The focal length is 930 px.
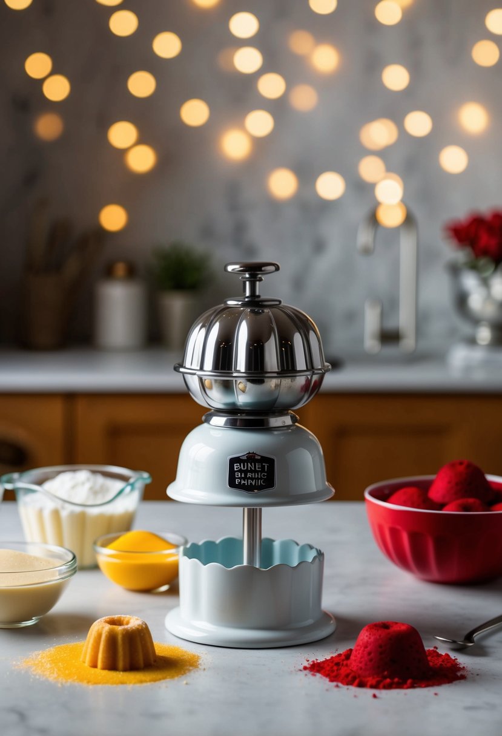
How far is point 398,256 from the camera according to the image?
10.0 feet

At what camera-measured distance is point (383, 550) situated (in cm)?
112

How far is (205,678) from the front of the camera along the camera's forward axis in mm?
820

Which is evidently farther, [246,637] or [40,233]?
[40,233]

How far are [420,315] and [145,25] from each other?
1.29 meters

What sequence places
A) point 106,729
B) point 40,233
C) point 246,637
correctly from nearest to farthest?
point 106,729 < point 246,637 < point 40,233

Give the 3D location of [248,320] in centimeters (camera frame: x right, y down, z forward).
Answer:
(0, -5, 92)

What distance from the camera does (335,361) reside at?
2666 millimetres

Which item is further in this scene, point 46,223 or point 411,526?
point 46,223

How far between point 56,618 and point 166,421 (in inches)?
59.1

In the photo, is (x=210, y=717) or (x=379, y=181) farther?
(x=379, y=181)

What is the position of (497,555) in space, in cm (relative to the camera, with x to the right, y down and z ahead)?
(28, 22, 107)

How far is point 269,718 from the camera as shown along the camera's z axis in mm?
735

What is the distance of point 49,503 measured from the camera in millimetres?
1145

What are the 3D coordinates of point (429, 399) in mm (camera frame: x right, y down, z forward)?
(476, 85, 2484)

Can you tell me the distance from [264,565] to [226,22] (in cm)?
232

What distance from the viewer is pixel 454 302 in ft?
9.16

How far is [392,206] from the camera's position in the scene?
9.89ft

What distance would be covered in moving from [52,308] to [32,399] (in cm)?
53

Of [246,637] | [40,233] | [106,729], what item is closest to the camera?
[106,729]

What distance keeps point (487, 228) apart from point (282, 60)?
90 centimetres

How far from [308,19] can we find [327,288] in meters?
0.85

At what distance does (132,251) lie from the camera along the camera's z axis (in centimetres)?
307
